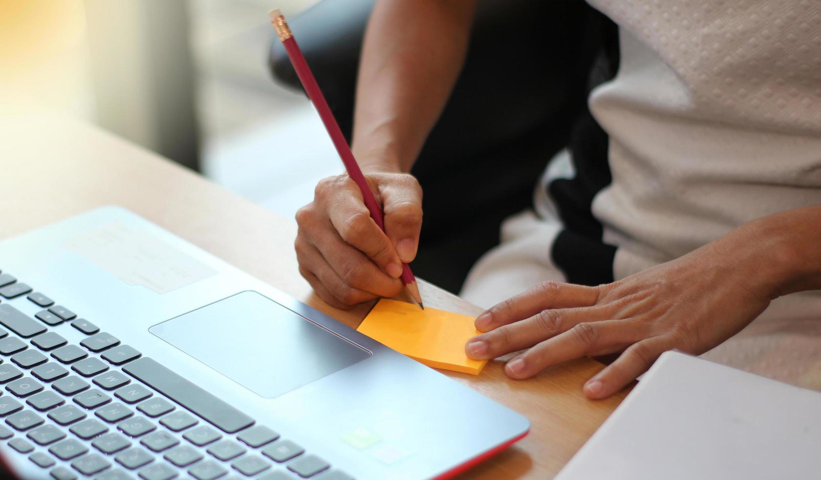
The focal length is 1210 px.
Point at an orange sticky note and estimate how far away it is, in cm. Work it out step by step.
Position in the image: (424, 334)
Endpoints: (368, 315), (486, 361)
Span in the image = sqrt((486 - 368)^2 + (361 - 315)^2) = 127 px
Actual span: about 6.5 cm
Distance from the camera = focal length * actual span / span in the image = 1210 * 6.5 / 127 = 61.9 cm
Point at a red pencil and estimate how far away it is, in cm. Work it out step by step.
Position in the image: (337, 134)
Endpoints: (272, 11), (423, 306)
Span in the image = sqrt((423 - 272)^2 + (306 - 11)^2) = 331 px
Actual span: about 17.7 cm
Distance from the camera = focal length * actual span / span in the image = 1210 * 17.7 / 331 = 64.7 cm
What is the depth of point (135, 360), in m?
0.578
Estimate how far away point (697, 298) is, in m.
0.650
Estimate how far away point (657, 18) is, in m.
0.751
